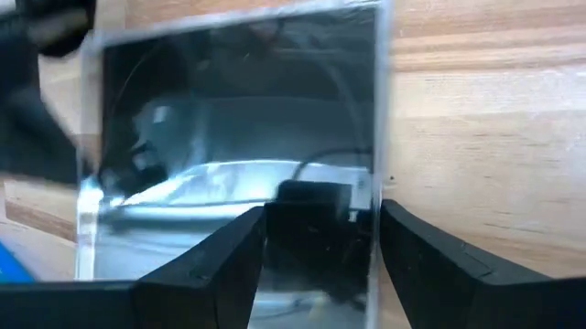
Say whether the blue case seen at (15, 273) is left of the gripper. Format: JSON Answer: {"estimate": true}
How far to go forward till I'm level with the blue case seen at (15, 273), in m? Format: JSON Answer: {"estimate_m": 0.106}
